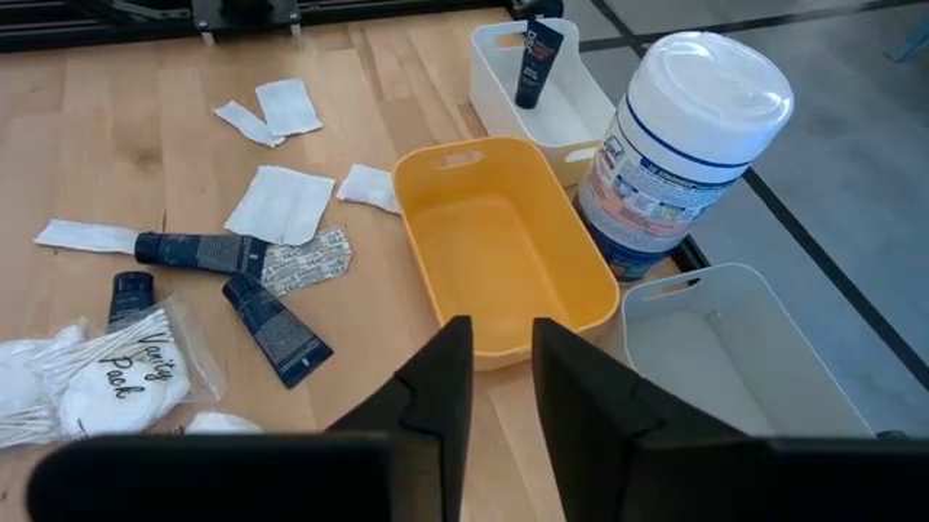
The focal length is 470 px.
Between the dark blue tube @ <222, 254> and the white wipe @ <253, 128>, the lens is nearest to the dark blue tube.
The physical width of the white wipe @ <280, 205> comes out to 77 millimeters.
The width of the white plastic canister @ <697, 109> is 101 millimeters.
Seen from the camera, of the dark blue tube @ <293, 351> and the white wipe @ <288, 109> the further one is the white wipe.
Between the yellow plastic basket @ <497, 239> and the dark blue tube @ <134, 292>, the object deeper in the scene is the yellow plastic basket.
